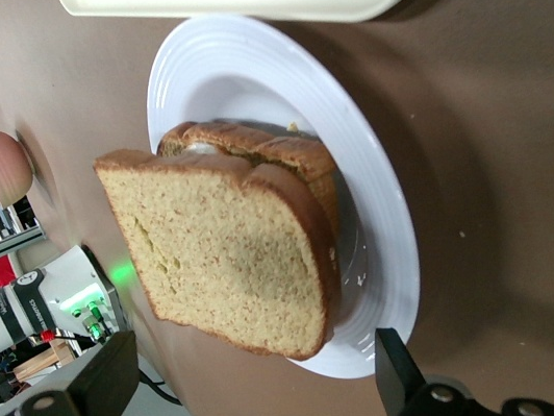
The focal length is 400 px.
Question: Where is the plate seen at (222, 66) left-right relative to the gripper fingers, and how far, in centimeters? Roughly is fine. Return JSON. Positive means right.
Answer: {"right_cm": -2}

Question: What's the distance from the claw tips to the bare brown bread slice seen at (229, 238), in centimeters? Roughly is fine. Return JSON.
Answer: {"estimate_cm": 5}

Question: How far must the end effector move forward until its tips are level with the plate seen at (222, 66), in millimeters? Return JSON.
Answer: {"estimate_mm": 60}

